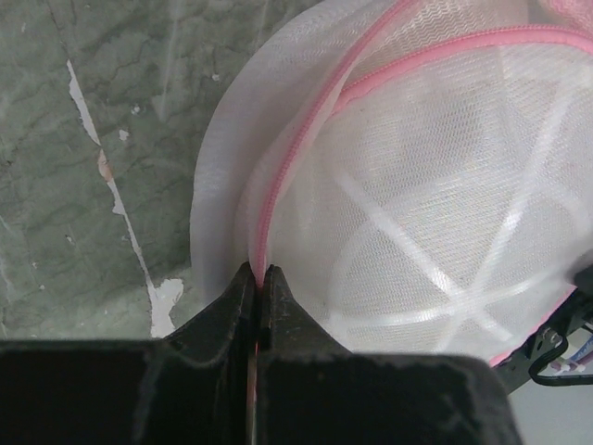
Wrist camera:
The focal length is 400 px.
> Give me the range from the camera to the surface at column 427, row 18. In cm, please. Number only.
11
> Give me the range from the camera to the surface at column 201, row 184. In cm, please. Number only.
14
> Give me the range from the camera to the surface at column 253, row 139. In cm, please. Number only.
14
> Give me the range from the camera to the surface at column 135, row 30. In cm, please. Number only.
12
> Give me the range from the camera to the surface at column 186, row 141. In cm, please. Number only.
14
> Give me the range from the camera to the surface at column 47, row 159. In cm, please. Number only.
12
